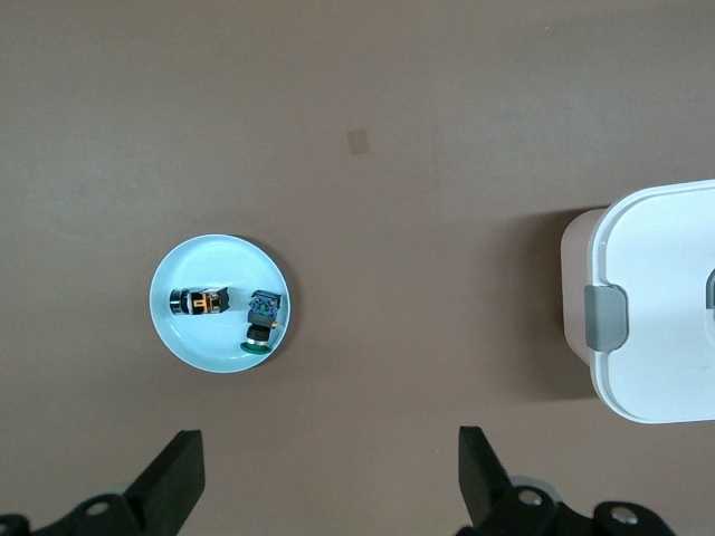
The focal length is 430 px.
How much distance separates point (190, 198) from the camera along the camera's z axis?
56.0 cm

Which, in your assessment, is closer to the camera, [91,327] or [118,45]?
[118,45]

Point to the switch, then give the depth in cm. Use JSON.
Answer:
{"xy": [199, 300], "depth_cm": 54.2}

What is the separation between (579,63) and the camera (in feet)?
1.711

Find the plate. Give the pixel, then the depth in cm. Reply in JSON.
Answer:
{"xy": [184, 341], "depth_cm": 58.3}

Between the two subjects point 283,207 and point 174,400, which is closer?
point 283,207

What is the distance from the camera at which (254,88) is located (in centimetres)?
53.7

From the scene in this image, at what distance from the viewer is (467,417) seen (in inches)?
23.30

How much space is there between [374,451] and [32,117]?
63.0cm

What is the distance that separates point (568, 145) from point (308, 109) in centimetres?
32.6

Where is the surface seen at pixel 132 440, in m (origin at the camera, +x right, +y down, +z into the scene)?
(-0.326, 0.239, 0.611)

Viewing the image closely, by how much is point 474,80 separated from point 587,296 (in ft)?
0.955

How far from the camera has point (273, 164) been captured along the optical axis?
550 millimetres

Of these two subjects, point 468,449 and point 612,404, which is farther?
point 612,404

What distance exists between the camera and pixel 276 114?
54.1 centimetres

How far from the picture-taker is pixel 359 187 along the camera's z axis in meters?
0.551

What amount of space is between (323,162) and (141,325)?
331 mm

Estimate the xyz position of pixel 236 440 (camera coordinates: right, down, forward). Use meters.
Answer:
(-0.176, 0.236, 0.606)

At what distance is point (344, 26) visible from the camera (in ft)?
1.716
